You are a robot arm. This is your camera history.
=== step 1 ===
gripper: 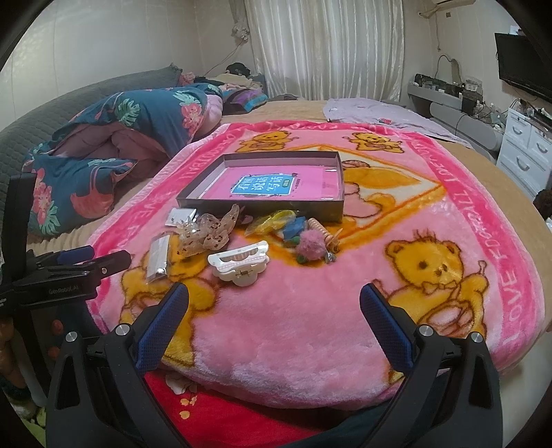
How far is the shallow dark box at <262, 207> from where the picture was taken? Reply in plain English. Around 332 millimetres.
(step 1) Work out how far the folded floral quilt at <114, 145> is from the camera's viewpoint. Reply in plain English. About 575 millimetres from the camera.
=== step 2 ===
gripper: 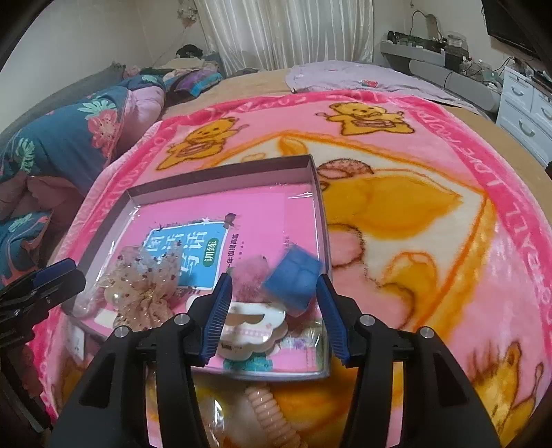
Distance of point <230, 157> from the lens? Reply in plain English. Around 347 millimetres.
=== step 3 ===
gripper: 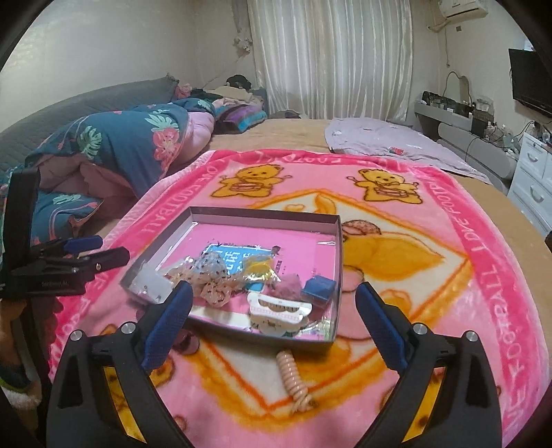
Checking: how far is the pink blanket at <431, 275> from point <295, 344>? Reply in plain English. Looks like 241 millimetres.
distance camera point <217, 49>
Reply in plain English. Around 2002 millimetres.
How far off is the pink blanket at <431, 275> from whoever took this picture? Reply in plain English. Roughly 260 millimetres from the viewpoint.
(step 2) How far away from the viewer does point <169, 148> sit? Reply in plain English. Around 460 millimetres.
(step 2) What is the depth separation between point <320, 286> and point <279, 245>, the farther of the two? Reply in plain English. Just about 101 millimetres.
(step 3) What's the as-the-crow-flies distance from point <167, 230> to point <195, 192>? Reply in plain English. They're about 221 millimetres apart.
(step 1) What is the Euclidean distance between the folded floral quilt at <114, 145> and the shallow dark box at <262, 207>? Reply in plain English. Close to 678 millimetres.
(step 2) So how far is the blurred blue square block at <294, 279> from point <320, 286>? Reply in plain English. 24 millimetres
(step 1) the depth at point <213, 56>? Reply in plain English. Estimated at 2132 millimetres.
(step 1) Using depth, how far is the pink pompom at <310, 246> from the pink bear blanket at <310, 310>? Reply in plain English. It comes to 77 millimetres.
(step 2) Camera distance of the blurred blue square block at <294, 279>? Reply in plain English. About 124 millimetres.
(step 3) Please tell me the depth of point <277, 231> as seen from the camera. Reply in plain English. 388 millimetres from the camera.
